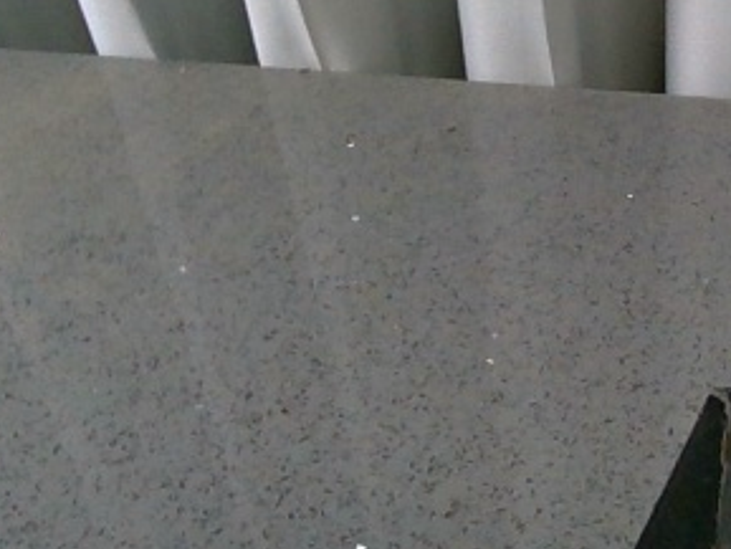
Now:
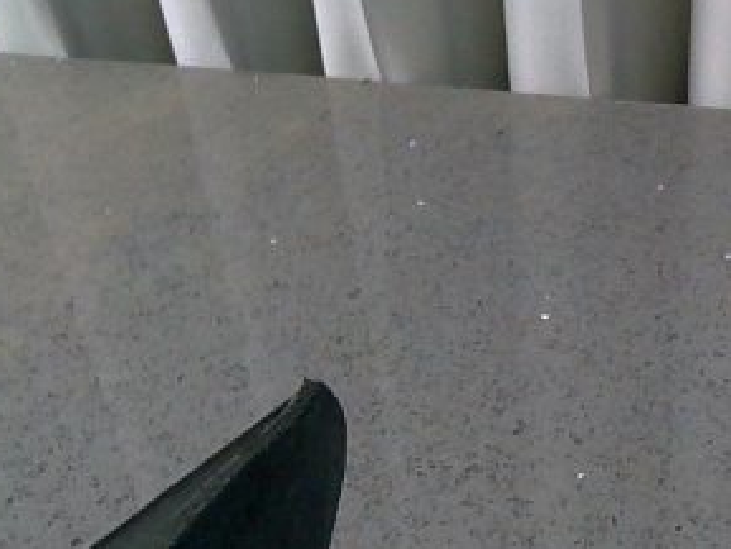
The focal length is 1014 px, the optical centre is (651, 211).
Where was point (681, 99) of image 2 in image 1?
[657, 86]
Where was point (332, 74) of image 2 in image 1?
[266, 62]
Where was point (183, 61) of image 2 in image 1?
[100, 47]
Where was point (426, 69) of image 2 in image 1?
[370, 53]
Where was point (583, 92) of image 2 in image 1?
[546, 80]
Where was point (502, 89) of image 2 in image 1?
[456, 77]
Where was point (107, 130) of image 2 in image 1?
[8, 133]
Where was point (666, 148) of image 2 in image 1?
[638, 146]
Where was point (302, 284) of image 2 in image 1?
[209, 323]
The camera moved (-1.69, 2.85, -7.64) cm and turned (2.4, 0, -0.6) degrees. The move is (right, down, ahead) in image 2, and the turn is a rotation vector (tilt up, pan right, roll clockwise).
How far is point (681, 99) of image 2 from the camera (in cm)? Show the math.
In image 1: (657, 86)
Lens distortion: small
Corrected for the turn = (657, 86) rotated by (-2.4, 0, 0.6) degrees = (658, 129)
Disparity in y = 129 − 99 = 30 px
Pixels from centre = 129 − 211 = -82 px
Depth = (focal length × move down − pixels from centre × move ahead) ÷ disparity = (1014 × 2.85 − (-82) × (-7.64)) ÷ 30 = (2889.9 − 626.48) ÷ 30 = 2263.42 ÷ 30 = 75.4 cm
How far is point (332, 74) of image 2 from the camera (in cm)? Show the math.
In image 1: (266, 62)
Lens distortion: small
Corrected for the turn = (266, 62) rotated by (-2.4, 0, 0.6) degrees = (269, 101)
Disparity in x = 269 − 332 = -63 px
Pixels from centre = 269 − 651 = -382 px
Depth = (focal length × move right − pixels from centre × move ahead) ÷ disparity = (1014 × (-1.69) − (-382) × (-7.64)) ÷ (-63) = (-1713.66 − 2918.48) ÷ (-63) = -4632.14 ÷ (-63) = 73.5 cm
